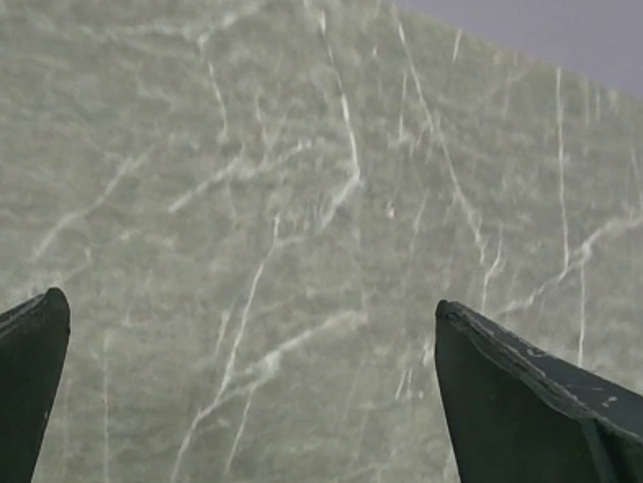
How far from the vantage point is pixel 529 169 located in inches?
26.88

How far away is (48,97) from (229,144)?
0.466 ft

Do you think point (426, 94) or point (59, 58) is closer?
point (59, 58)

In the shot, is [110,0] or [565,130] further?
[565,130]

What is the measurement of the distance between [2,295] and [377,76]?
0.416 meters

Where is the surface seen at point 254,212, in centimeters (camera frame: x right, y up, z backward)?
(-5.2, 2.3, -49.2)

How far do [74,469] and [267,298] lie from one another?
0.566 feet

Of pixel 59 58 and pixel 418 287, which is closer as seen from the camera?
pixel 59 58

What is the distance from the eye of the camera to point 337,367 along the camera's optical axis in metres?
0.461

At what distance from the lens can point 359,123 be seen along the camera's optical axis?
0.597 metres

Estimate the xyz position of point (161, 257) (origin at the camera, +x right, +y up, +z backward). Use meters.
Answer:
(-0.111, -0.011, -0.436)

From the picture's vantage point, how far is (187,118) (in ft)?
1.663

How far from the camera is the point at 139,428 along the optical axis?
377 mm

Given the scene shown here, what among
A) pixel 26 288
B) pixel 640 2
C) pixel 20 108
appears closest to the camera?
pixel 26 288

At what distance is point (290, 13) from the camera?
62.9cm

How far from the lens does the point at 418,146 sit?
0.619m

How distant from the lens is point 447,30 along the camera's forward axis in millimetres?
743

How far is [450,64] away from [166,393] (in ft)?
1.609

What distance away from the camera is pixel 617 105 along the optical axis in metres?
0.838

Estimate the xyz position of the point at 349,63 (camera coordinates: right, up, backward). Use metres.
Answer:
(0.027, 0.176, -0.633)

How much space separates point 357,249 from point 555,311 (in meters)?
0.204

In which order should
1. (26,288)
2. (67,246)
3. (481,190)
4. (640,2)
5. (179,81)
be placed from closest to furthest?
(26,288) < (67,246) < (179,81) < (481,190) < (640,2)

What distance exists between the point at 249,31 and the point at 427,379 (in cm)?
34.6
